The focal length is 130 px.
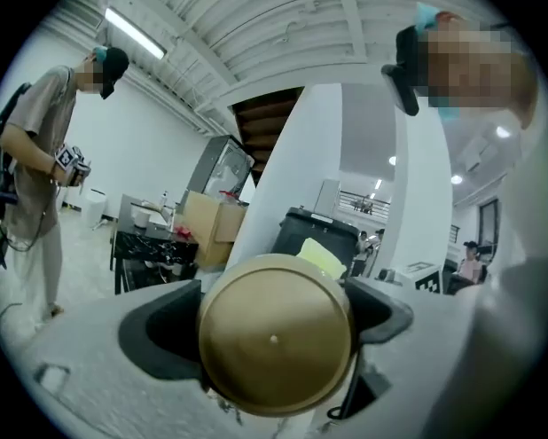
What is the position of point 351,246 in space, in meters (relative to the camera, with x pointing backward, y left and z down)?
(-0.743, -0.475, 0.170)

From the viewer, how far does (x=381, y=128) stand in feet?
7.609

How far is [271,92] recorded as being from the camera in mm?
1323

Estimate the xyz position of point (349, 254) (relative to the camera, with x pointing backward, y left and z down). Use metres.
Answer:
(-0.743, -0.465, 0.220)

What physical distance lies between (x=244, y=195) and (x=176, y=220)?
5.990ft

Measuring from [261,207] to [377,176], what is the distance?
4.240m

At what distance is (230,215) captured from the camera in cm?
89.1

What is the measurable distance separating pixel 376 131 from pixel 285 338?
13.666 feet

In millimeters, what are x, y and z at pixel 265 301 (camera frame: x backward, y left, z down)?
(-77, 5, 52)

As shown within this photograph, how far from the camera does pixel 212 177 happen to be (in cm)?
146.0

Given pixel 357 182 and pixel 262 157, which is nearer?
pixel 262 157

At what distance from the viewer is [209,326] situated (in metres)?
0.071

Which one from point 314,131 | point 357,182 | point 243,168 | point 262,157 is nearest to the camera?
point 314,131

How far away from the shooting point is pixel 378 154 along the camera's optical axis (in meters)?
2.962

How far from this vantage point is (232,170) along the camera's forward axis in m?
1.652

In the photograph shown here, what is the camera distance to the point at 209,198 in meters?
0.894

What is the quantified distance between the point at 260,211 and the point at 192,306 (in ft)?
2.888

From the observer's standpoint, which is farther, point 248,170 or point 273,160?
point 248,170

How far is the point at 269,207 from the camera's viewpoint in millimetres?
1021

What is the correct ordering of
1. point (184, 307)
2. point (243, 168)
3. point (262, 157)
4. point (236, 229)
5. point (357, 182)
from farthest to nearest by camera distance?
point (357, 182)
point (262, 157)
point (243, 168)
point (236, 229)
point (184, 307)

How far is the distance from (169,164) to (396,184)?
3508 millimetres

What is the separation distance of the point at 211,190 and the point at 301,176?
1.032 metres

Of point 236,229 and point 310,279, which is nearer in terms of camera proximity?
point 310,279
